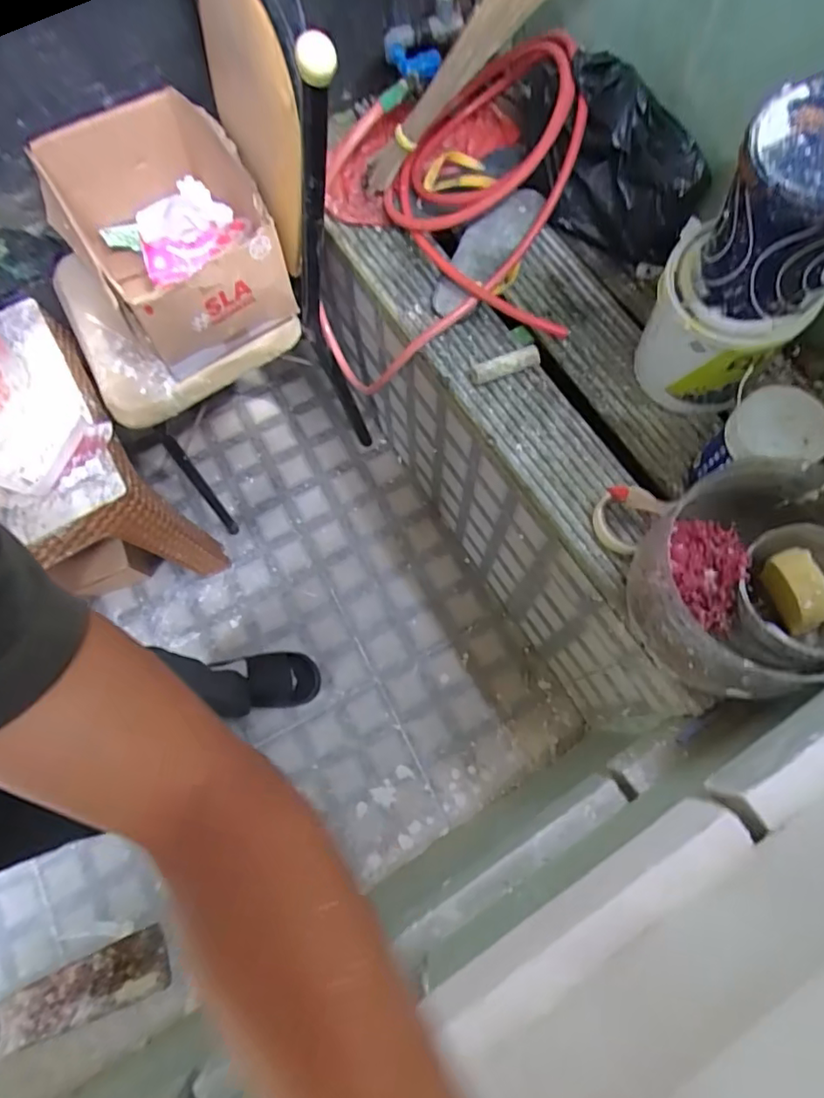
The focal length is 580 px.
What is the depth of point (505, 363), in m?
0.884
